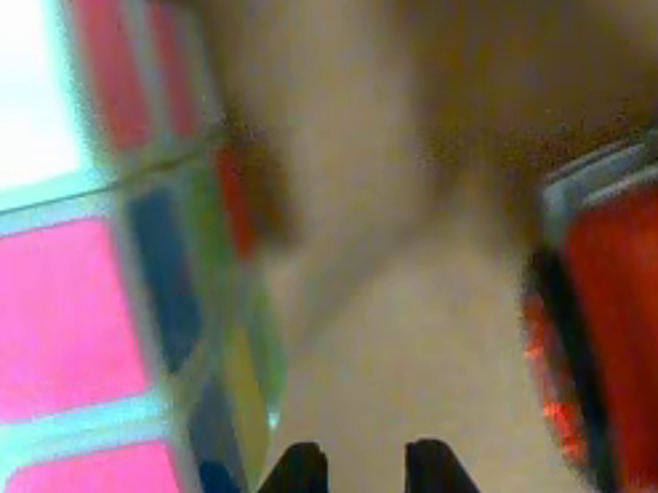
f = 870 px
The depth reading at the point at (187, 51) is eleven centimetres.
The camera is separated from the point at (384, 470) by fourteen centimetres.
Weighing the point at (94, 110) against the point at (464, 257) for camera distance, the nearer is the point at (94, 110).
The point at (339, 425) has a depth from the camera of fourteen centimetres.
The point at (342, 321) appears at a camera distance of thirteen centimetres.
